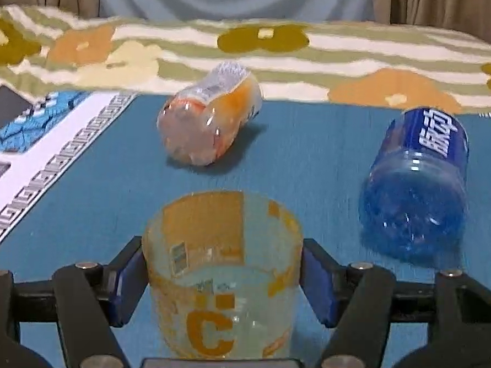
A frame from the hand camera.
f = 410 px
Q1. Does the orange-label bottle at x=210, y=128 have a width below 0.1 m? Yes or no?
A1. Yes.

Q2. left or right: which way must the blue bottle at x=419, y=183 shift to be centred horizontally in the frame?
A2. Left.

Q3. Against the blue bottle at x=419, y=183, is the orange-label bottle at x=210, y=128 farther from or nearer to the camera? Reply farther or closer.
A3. Farther.

